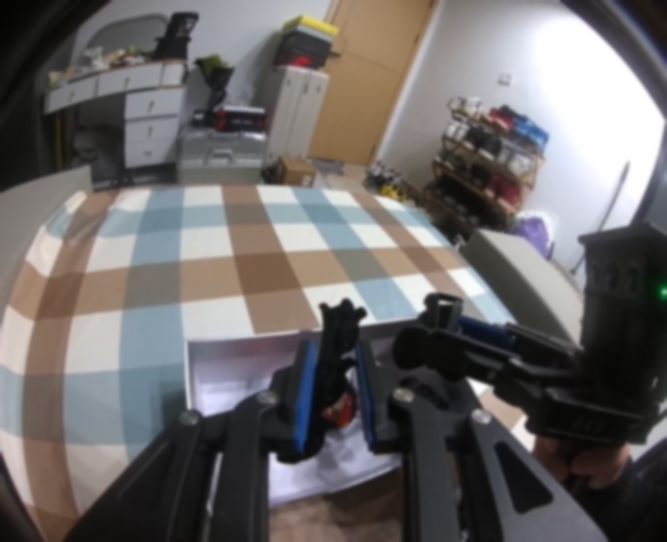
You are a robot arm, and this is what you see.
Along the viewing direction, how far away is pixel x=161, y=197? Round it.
1ft
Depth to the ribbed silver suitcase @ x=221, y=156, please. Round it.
4ft
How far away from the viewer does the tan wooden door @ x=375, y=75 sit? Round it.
5ft
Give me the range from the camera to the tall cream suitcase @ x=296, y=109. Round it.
4ft
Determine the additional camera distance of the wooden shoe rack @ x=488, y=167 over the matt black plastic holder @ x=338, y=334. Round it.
4ft
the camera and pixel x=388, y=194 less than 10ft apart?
Yes
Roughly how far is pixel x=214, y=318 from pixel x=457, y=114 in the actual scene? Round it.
6ft
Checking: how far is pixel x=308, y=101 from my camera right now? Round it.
4ft
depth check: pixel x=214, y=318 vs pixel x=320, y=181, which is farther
Pixel x=320, y=181
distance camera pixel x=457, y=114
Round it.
4ft
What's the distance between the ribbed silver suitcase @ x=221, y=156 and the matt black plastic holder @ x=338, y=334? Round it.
4ft
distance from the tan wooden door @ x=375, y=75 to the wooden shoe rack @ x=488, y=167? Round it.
4ft
